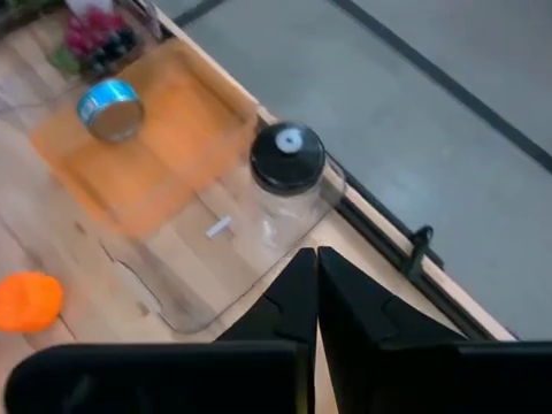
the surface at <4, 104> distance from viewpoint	58.0 cm
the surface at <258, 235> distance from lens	51.5 cm
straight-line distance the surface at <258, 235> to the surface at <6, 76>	48.0 cm
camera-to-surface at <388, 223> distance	52.1 cm
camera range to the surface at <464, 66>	172.8 cm
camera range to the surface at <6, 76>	59.8 cm
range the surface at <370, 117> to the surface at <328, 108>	18.9 cm
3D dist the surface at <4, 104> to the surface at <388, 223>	60.7 cm
